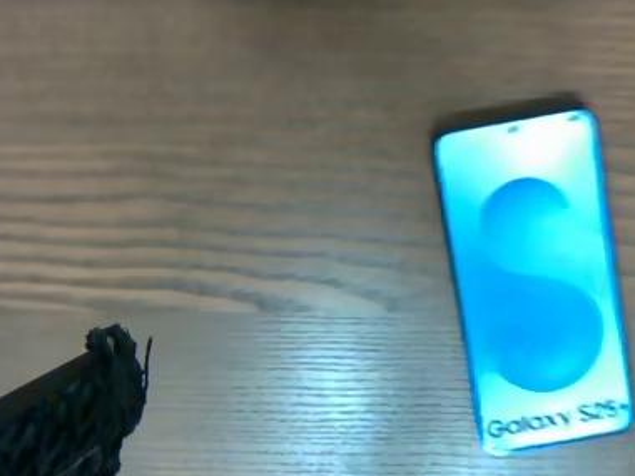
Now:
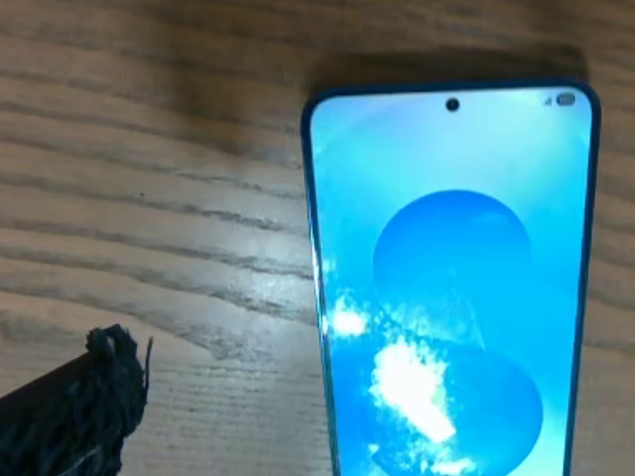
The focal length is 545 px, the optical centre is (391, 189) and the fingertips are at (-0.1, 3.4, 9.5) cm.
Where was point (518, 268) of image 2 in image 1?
[564, 222]
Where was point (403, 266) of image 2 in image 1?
[498, 229]
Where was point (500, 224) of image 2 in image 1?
[549, 196]
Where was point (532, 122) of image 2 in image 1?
[559, 133]
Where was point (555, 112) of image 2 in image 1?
[572, 125]
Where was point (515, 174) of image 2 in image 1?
[554, 165]
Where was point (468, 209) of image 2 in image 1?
[530, 189]
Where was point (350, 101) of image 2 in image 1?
[456, 134]
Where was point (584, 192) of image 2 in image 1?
[596, 170]
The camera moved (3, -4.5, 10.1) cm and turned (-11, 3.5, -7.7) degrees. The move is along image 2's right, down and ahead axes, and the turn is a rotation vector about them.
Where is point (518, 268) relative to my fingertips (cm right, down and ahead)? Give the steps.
Same point in image 1: (564, 222)
Lens distortion: small
Corrected for the turn = (564, 222) rotated by (11, -3.5, 7.7) degrees = (530, 138)
Shift in y = 138 - 268 = -130 px
Pixels from centre = 138 - 189 = -51 px
Depth = (focal length * move down - pixels from centre * move ahead) / shift = (545 * (-4.5) - (-51) * 10.1) / (-130) = (-2452.5 - (-515.1)) / (-130) = -1937.4 / (-130) = 14.9 cm
Right of the camera = (x - centre x) * depth / focal length = (518 - 391) * 14.9 / 545 = 3.5 cm
Down from the camera = (y - centre y) * depth / focal length = (268 - 189) * 14.9 / 545 = 2.2 cm
From the fingertips = (right, down, depth) - fingertips = (3.5, 2.2, 14.9) - (-0.1, 3.4, 9.5) = (3.6, -1.2, 5.4) cm
Between the fingers? no
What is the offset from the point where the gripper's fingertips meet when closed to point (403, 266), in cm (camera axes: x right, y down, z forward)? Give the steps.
Same point in image 1: (498, 229)
Lens distortion: small
Corrected for the turn = (498, 229) rotated by (11, -3.5, 7.7) degrees = (465, 136)
Shift in y = 136 - 266 = -130 px
Pixels from centre = 136 - 189 = -53 px
Depth = (focal length * move down - pixels from centre * move ahead) / shift = (545 * (-4.5) - (-53) * 10.1) / (-130) = (-2452.5 - (-535.3)) / (-130) = -1917.2 / (-130) = 14.7 cm
Right of the camera = (x - centre x) * depth / focal length = (403 - 391) * 14.7 / 545 = 0.3 cm
Down from the camera = (y - centre y) * depth / focal length = (266 - 189) * 14.7 / 545 = 2.1 cm
From the fingertips = (right, down, depth) - fingertips = (0.3, 2.1, 14.7) - (-0.1, 3.4, 9.5) = (0.4, -1.3, 5.2) cm
Between the fingers? no
